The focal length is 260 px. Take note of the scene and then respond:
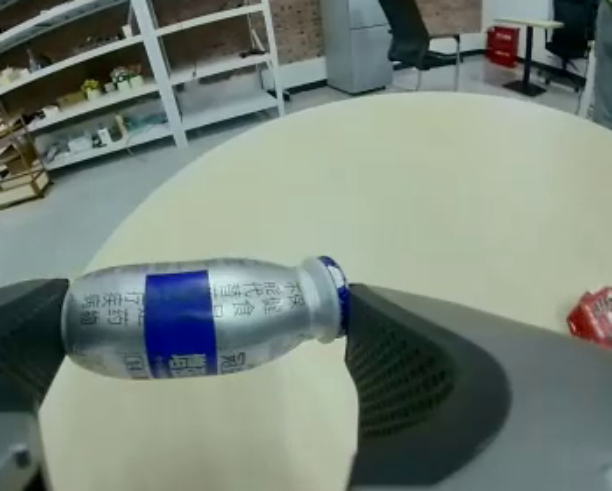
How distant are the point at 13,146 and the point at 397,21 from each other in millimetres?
3730

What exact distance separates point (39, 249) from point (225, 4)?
8.830 feet

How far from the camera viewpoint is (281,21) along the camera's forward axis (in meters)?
2.154

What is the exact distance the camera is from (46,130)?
5.403ft

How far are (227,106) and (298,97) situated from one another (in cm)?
88.0

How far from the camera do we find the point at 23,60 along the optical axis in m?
1.117

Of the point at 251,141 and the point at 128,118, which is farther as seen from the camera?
the point at 128,118

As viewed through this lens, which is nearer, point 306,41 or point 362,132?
point 362,132

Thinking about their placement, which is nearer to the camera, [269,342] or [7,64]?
[269,342]

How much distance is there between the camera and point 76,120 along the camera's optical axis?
69.18 inches

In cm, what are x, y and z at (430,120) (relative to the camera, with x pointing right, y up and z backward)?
(25.4, 21.9, -48.8)

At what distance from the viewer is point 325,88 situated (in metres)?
2.776

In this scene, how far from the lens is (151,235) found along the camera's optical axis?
0.310m

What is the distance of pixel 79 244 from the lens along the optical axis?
4.136 feet

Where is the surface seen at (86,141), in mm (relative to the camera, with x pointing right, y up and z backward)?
(-1926, 839, -1691)

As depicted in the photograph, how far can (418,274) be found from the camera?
284 mm

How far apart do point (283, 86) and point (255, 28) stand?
740 millimetres

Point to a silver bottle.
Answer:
(202,320)
